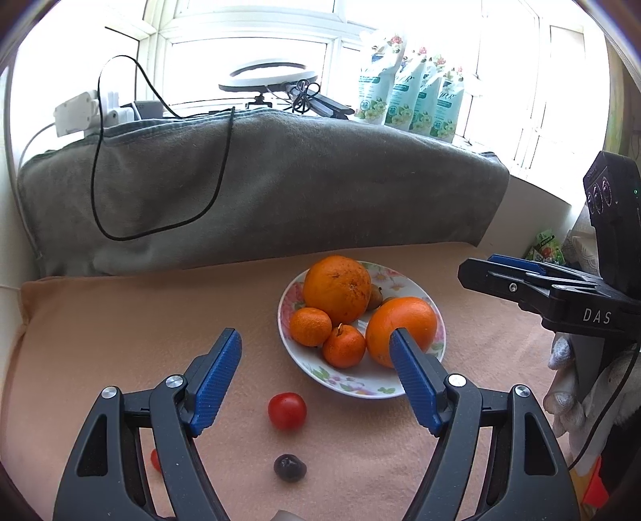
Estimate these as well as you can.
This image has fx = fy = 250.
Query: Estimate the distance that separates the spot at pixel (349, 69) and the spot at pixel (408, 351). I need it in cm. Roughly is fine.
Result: Approximately 113 cm
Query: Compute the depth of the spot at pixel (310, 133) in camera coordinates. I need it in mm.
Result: Approximately 237 mm
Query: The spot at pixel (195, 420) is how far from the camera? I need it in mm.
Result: Approximately 60 mm
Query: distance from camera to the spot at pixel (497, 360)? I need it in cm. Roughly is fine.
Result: Approximately 23 cm
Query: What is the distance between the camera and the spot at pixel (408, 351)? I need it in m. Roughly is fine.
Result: Approximately 0.09 m
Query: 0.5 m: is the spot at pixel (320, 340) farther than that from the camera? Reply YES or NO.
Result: NO
